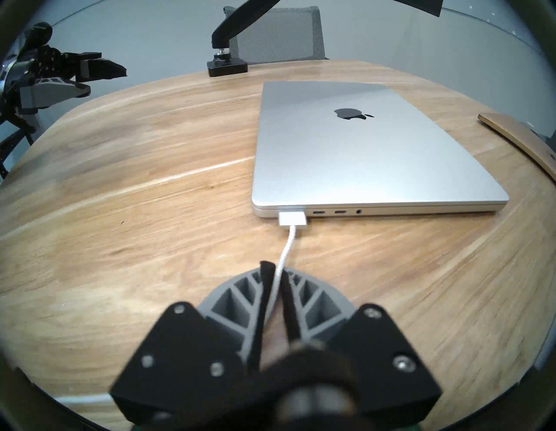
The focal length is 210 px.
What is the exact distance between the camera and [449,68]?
1.588m

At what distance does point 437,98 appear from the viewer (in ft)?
1.242

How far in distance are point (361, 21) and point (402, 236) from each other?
2413mm

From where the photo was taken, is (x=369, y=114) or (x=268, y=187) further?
(x=369, y=114)

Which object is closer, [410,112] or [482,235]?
[482,235]

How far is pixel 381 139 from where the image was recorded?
7.90 inches

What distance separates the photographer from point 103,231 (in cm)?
14.7

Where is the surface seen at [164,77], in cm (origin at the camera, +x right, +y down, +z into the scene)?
(-81.8, -99.3, 141.5)

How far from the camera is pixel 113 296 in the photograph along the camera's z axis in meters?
0.111

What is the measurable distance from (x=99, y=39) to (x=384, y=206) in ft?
6.319

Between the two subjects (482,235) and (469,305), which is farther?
(482,235)

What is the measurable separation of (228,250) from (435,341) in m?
0.128

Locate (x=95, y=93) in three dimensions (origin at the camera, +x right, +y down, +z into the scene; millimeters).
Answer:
(-1305, -851, 1260)

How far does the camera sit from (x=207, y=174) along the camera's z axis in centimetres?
19.2

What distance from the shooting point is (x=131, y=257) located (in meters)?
0.131

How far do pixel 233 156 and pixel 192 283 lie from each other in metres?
0.136

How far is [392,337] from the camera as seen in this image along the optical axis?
61mm
